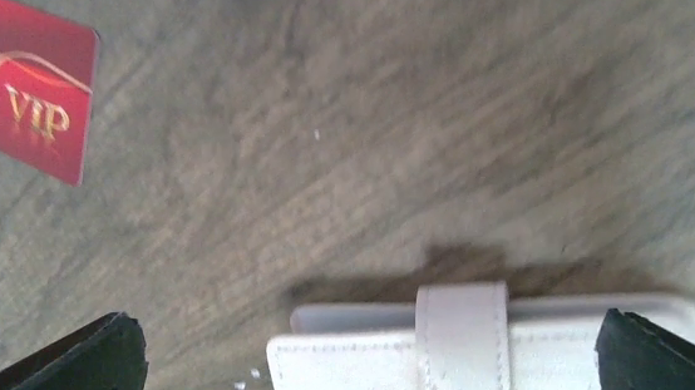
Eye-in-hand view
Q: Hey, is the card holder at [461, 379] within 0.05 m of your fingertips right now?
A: Yes
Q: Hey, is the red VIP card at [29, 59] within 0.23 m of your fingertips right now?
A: Yes
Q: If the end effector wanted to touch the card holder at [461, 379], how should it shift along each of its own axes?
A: Right 0.021 m; down 0.022 m; forward 0.011 m
